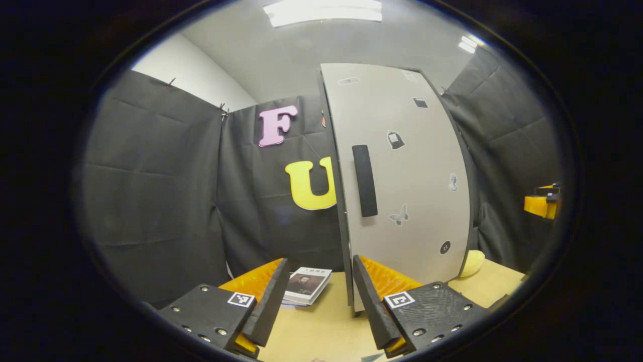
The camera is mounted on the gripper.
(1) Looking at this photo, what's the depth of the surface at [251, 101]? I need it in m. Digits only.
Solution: 2.448
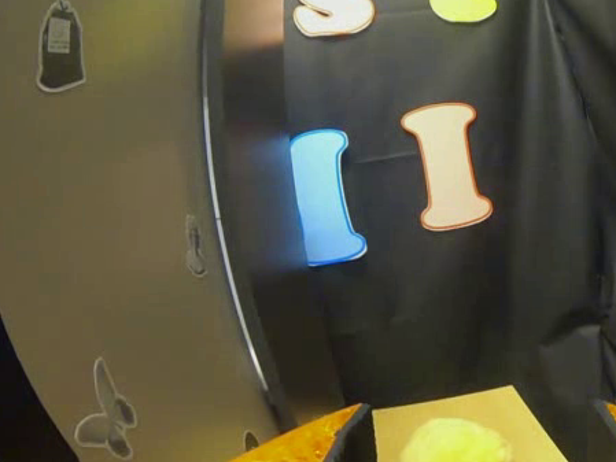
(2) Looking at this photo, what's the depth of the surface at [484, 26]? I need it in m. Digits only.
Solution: 0.779
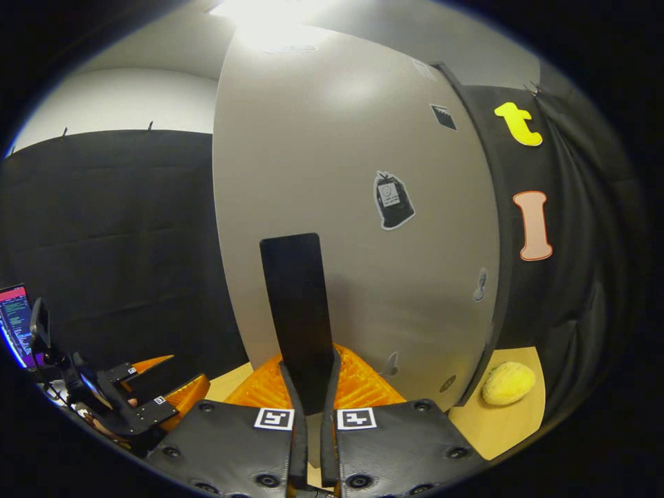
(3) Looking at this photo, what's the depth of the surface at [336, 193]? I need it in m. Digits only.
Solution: 0.143
